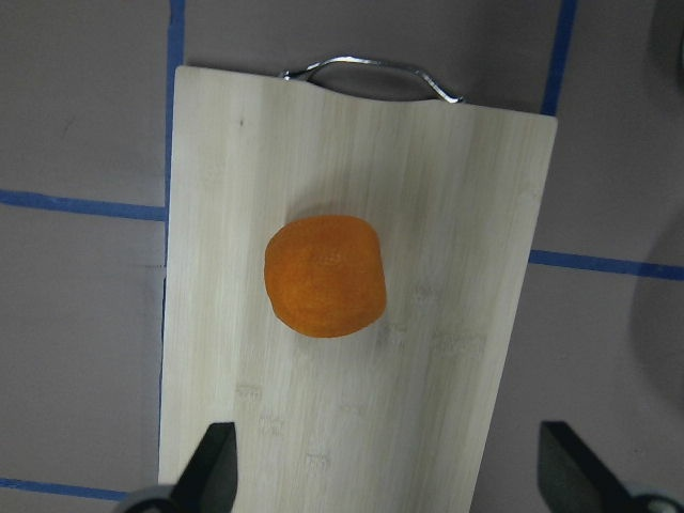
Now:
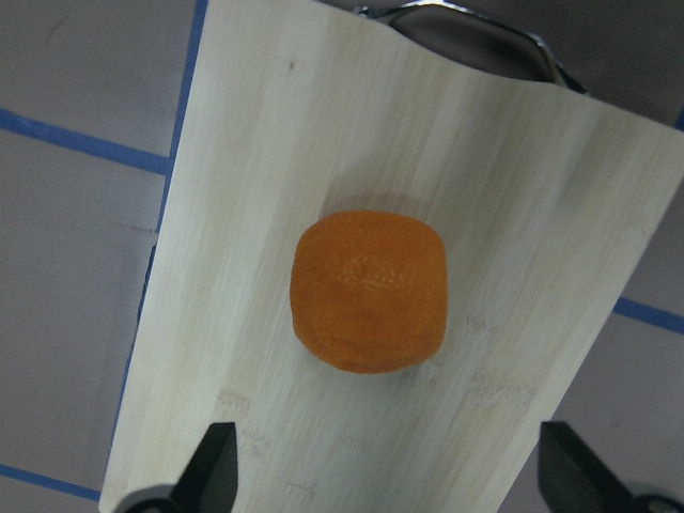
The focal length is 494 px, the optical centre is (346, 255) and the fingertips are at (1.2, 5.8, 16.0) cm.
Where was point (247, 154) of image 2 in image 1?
[221, 193]
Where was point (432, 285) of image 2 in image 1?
[362, 258]
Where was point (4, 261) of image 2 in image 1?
[52, 312]
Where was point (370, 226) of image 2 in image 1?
[313, 225]
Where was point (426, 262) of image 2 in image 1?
[356, 242]
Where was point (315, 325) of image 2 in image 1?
[286, 302]
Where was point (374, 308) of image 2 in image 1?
[323, 280]
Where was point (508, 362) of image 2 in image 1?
[457, 318]
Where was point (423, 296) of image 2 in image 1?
[357, 266]
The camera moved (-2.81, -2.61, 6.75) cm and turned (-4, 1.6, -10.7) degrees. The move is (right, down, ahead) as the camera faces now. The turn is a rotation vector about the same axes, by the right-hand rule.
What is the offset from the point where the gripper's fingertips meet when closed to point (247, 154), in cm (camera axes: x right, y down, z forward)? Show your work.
Match in image 1: (221, 193)
Lens distortion: small
With the camera's turn undone = (221, 193) rotated by (4, -1.6, 10.7) degrees = (222, 133)
Parallax in x = 222 - 247 = -25 px
Pixels from centre = 222 - 346 = -124 px
Depth = (focal length · move right - pixels from centre · move ahead) / parallax = (494 · (-2.81) - (-124) · 6.75) / (-25) = (-1388.14 - (-837)) / (-25) = -551.14 / (-25) = 22.0 cm
Right of the camera = (x - centre x) · depth / focal length = (247 - 346) · 22.0 / 494 = -4.4 cm
Down from the camera = (y - centre y) · depth / focal length = (154 - 255) · 22.0 / 494 = -4.5 cm
From the fingertips = (right, down, depth) - fingertips = (-4.4, -4.5, 22.0) - (1.2, 5.8, 16.0) = (-5.6, -10.3, 6.0) cm
Would closing now pinch that exact spot? no
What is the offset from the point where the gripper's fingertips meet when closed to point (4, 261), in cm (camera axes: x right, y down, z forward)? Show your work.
Match in image 1: (52, 312)
Lens distortion: small
With the camera's turn undone = (52, 312) rotated by (4, -1.6, 10.7) degrees = (31, 221)
Parallax in y = 221 - 261 = -40 px
Pixels from centre = 221 - 255 = -34 px
Depth = (focal length · move down - pixels from centre · move ahead) / parallax = (494 · (-2.61) - (-34) · 6.75) / (-40) = (-1289.34 - (-229.5)) / (-40) = -1059.84 / (-40) = 26.5 cm
Right of the camera = (x - centre x) · depth / focal length = (4 - 346) · 26.5 / 494 = -18.3 cm
Down from the camera = (y - centre y) · depth / focal length = (261 - 255) · 26.5 / 494 = 0.3 cm
From the fingertips = (right, down, depth) - fingertips = (-18.3, 0.3, 26.5) - (1.2, 5.8, 16.0) = (-19.5, -5.5, 10.5) cm
Would closing now pinch that exact spot? no
